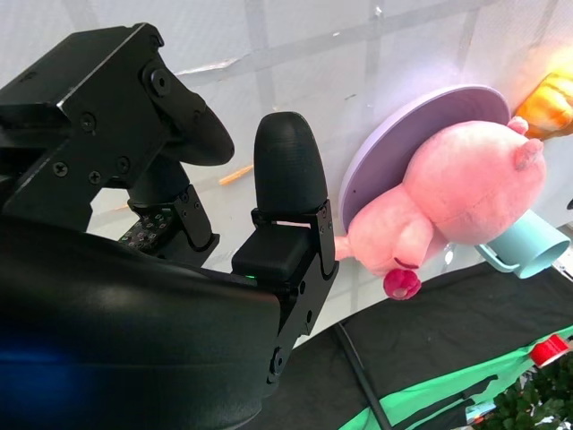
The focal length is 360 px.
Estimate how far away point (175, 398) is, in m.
0.066
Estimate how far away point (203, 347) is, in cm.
7.0
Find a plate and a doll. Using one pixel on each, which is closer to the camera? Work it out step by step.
Plate: at (394, 148), depth ≈ 33.0 cm
Doll: at (457, 202), depth ≈ 28.4 cm
Compare the depths: 28.4 < 33.0
Closer: doll
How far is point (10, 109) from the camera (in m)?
0.072
